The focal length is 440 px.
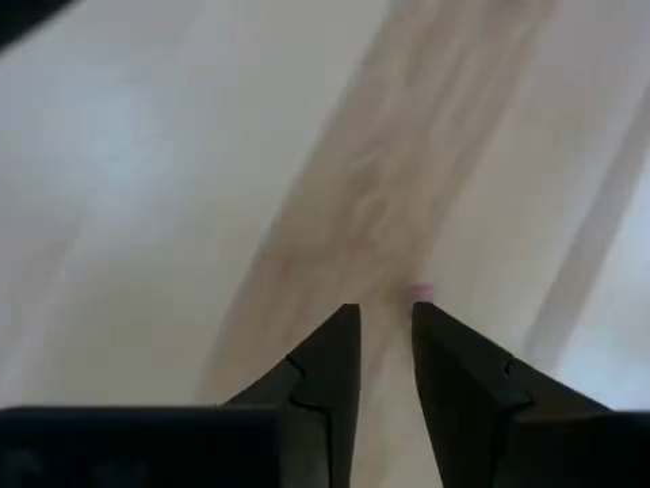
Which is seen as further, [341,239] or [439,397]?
[341,239]

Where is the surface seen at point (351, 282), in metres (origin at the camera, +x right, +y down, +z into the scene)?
(0.008, 0.011, 0.128)

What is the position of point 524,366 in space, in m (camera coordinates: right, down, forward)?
(0.033, 0.020, 0.069)

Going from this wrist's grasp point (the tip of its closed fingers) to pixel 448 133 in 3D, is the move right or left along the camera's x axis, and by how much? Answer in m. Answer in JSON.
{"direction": "right", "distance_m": 0.021}

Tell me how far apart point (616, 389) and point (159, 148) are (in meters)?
0.167

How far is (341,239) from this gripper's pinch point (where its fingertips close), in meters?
0.031

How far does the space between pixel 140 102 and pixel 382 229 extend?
7.4 cm

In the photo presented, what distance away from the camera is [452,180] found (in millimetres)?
132

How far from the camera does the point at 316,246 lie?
126 mm

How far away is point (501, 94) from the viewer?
133 mm

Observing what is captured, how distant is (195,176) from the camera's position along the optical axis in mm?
119

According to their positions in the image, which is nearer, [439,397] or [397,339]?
[439,397]

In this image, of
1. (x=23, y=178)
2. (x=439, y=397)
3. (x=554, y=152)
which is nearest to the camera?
(x=439, y=397)

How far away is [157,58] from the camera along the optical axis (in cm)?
11.6

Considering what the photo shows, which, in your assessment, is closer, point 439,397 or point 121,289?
point 439,397

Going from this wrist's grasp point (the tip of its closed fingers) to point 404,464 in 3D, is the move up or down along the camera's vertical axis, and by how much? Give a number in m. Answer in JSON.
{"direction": "down", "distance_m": 0.048}

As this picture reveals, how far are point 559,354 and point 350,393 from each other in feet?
0.336

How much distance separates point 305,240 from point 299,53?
52 mm

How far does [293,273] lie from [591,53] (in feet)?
0.392

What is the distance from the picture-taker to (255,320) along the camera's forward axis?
0.124 m

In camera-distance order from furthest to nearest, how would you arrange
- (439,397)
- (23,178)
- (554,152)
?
(554,152) > (23,178) > (439,397)

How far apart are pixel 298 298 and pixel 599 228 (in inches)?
4.06

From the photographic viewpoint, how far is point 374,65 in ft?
0.413

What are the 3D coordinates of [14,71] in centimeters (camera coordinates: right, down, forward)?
(-7.6, -4.2, 11.1)

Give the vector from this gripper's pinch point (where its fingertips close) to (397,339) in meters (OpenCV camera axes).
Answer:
(0.006, 0.009, 0.023)

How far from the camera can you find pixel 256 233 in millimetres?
123

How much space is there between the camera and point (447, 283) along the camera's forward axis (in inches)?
5.25
